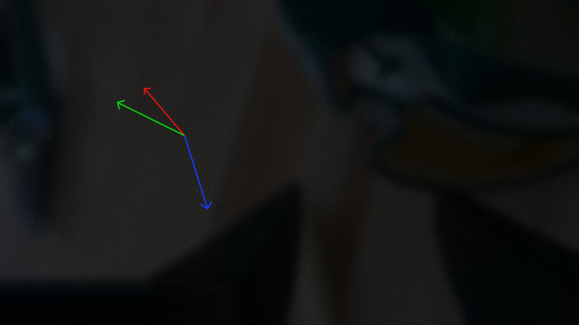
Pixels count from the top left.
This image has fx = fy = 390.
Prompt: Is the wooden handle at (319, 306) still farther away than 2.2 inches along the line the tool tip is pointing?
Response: Yep.

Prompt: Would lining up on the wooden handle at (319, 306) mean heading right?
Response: Nope.

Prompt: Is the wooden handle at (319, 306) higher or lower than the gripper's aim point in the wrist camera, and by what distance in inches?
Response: 4 inches down.

